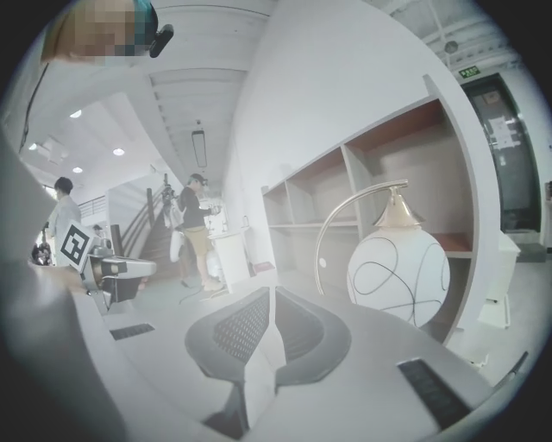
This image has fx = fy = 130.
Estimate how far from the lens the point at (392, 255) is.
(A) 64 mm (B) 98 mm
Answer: B
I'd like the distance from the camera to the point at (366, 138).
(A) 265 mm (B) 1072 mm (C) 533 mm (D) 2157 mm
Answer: A
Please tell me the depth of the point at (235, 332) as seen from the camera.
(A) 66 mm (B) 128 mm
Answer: A
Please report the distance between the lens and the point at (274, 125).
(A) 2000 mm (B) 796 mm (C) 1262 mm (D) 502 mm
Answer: B
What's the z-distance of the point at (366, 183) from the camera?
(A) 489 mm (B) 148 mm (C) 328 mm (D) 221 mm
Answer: C
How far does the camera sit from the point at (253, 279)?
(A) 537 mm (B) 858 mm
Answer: B
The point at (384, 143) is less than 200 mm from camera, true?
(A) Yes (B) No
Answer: B
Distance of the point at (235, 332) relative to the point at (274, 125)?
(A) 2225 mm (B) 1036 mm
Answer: B
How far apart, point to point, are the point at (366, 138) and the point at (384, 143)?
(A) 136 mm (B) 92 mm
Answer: B
